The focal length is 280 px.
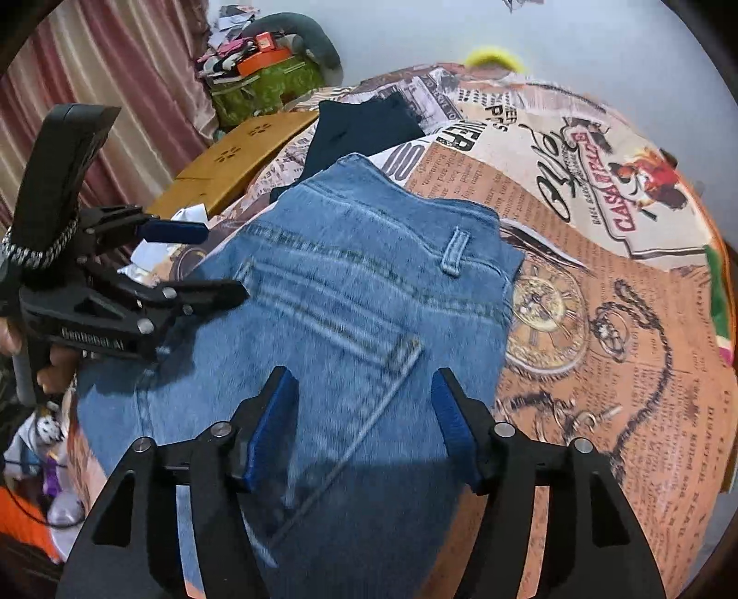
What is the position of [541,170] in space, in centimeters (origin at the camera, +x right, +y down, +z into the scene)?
(22.8, -17.1, 27.6)

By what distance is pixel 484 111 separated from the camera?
17.06 inches

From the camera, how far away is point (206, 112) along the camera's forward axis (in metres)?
1.283

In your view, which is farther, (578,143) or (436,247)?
(578,143)

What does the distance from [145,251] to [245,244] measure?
2.448ft

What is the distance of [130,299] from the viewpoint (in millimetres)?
108

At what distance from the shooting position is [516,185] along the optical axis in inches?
10.18

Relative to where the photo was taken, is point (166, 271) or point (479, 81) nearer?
point (166, 271)

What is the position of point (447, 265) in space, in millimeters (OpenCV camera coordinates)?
(51, -23, 160)

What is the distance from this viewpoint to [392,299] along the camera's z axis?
0.142 metres

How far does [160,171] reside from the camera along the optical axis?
3.830 feet

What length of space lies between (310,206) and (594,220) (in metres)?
0.341

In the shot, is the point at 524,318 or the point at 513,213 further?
the point at 513,213

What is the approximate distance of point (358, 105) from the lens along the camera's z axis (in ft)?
1.568

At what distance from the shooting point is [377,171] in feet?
0.748

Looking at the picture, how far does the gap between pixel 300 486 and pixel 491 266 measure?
0.516 feet

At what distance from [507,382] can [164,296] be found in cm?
20.1

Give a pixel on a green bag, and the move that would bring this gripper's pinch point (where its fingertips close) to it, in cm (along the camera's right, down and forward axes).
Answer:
(263,88), offset (-50.0, -116.1, 96.4)
